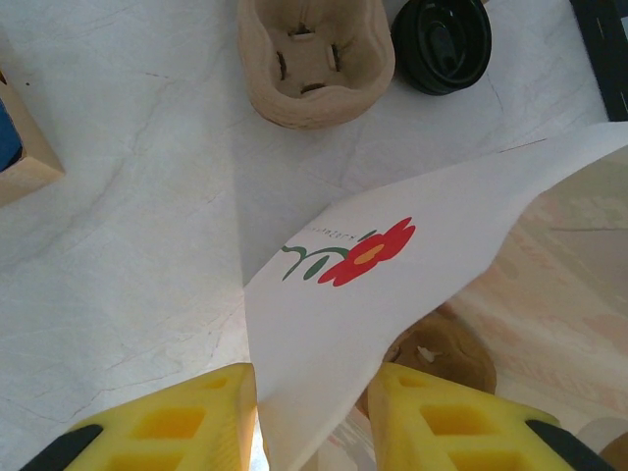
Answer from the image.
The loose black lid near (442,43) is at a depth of 0.347 m.
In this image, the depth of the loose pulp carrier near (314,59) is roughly 0.305 m.
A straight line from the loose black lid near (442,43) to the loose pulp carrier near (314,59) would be 0.129 m long.
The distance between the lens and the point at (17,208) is 0.294 m.
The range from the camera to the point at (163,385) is 0.310 m.
